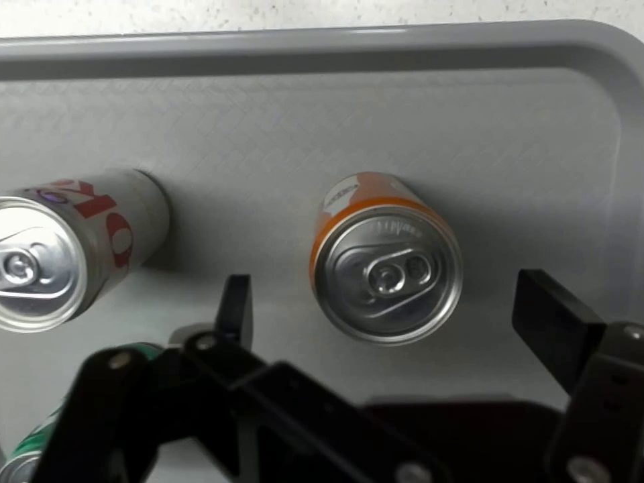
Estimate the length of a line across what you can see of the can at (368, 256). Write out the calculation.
Real size ≈ 5.4 cm
Opposite edges: (312, 247), (462, 272)
Apparent size = √((462 - 312)² + (272 - 247)²) = 152 px
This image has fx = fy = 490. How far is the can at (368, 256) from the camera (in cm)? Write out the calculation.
Distance = focal length · real size / apparent size = 490 · 5.4 / 152 = 17.4 cm
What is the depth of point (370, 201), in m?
0.176
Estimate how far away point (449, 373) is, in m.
0.295
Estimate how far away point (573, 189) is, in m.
0.265
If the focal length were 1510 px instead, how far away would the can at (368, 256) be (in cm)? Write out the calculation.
Distance = focal length · real size / apparent size = 1510 · 5.4 / 152 = 53.6 cm
